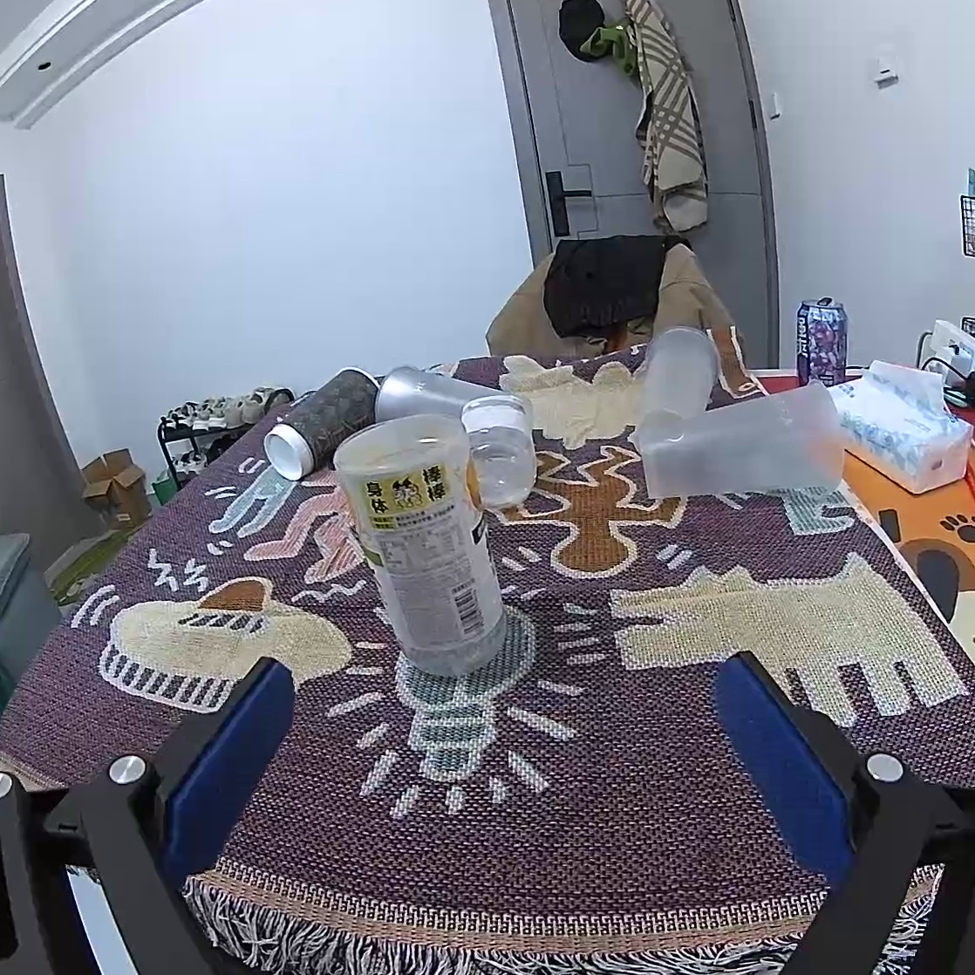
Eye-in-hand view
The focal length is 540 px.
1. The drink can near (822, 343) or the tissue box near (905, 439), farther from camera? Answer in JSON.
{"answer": "drink can"}
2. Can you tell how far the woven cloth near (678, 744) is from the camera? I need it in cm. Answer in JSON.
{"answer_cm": 22.1}
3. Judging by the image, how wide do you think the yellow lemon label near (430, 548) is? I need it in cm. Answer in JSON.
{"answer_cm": 5.7}
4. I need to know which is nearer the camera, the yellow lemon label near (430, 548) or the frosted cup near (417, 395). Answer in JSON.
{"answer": "yellow lemon label"}
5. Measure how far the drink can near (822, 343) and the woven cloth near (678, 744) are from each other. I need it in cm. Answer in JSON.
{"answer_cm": 51.8}
